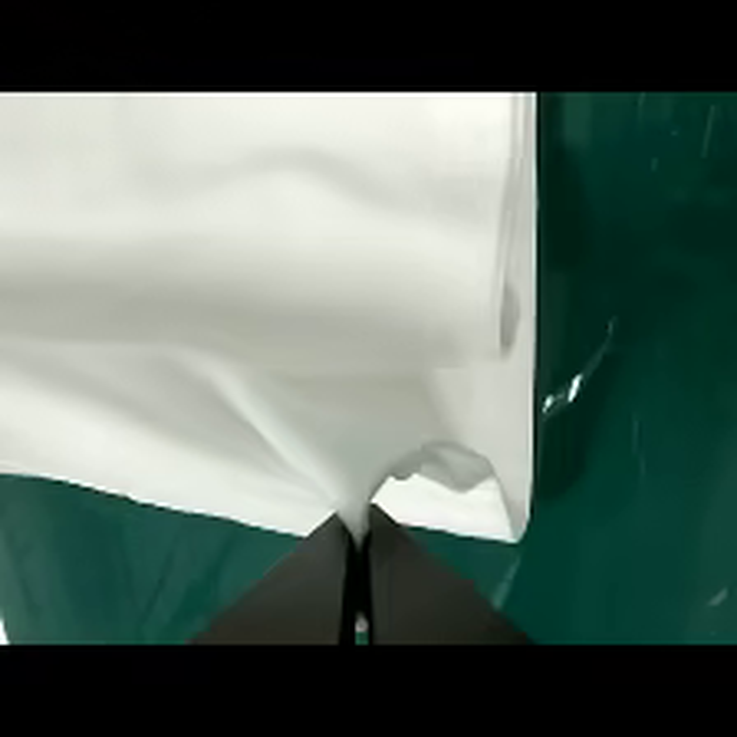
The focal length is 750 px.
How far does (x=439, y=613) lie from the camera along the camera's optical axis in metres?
0.11

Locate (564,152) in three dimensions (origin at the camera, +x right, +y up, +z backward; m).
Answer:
(0.073, 0.077, -0.226)

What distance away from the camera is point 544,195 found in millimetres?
232

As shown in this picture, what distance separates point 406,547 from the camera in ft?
0.47

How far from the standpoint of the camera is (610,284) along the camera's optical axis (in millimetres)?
236

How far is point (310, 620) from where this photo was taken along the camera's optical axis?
0.11 metres

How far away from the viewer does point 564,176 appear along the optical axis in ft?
0.75

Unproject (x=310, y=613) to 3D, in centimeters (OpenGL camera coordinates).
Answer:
(-0.1, -3.1, -11.4)

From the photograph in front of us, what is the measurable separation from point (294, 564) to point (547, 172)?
0.511 feet

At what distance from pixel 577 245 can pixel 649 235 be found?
0.02 metres

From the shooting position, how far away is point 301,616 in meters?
0.11

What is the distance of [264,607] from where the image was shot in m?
0.12

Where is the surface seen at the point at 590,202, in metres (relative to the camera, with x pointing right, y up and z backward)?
(0.082, 0.063, -0.229)

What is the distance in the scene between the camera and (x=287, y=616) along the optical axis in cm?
11.2
